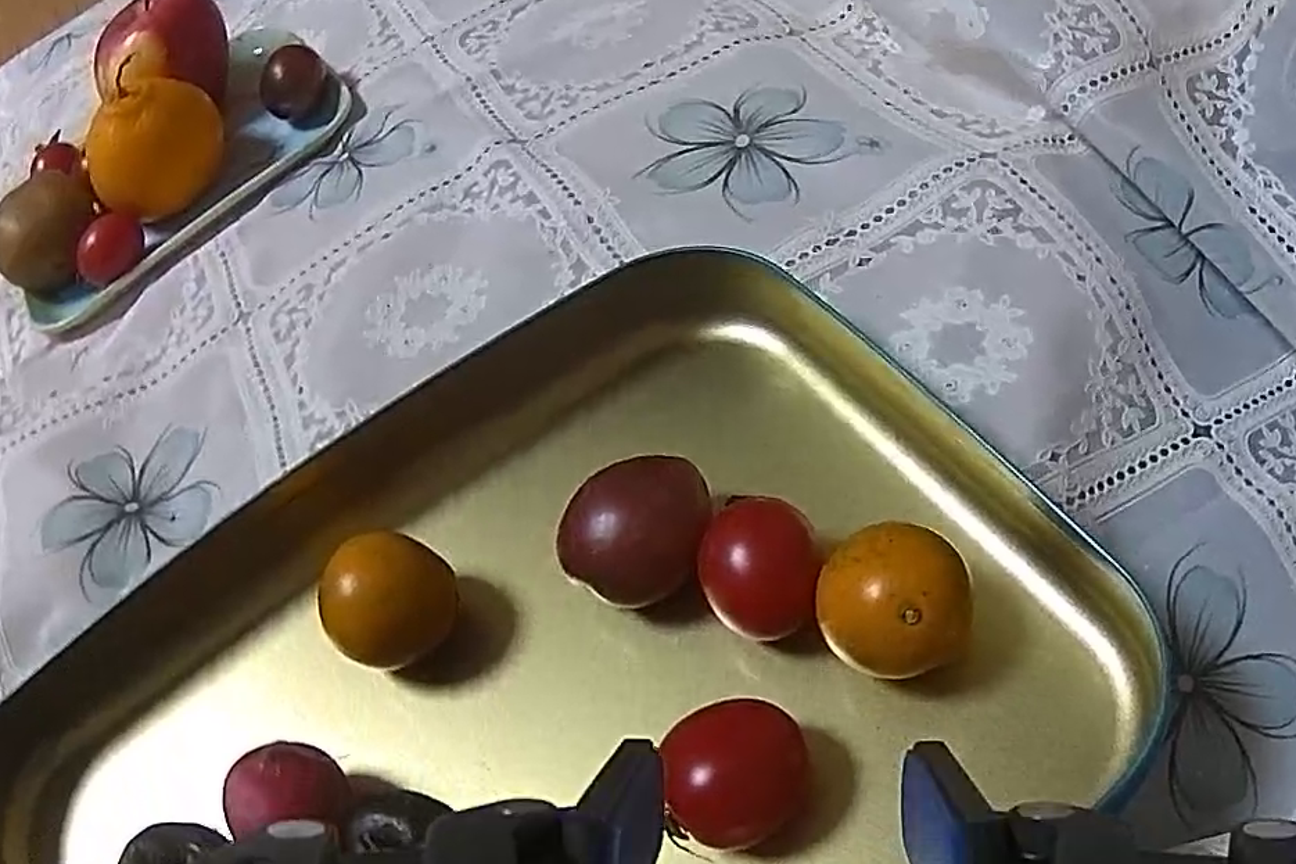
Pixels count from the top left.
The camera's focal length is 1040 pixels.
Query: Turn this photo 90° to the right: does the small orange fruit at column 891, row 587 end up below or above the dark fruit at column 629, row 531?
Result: Below
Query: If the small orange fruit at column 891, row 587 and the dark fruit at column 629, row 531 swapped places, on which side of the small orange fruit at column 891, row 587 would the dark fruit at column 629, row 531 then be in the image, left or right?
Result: Right
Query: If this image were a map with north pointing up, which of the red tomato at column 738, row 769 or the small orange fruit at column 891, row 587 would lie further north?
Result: The small orange fruit
